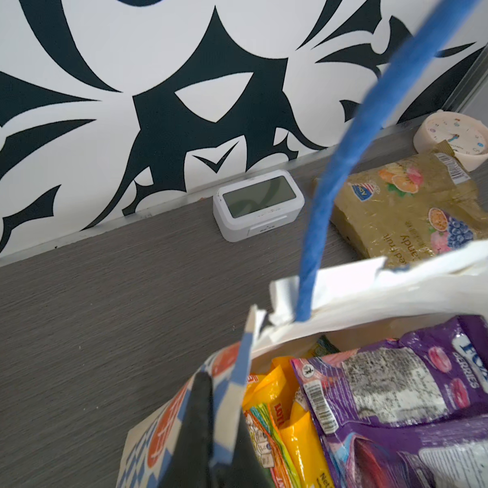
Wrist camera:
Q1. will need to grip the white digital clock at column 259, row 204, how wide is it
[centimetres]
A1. Just about 8.5 cm.

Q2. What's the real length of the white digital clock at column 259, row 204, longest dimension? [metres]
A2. I make the white digital clock at column 259, row 204 about 0.143 m.

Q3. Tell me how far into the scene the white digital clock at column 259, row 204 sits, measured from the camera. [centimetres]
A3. 42.3 cm.

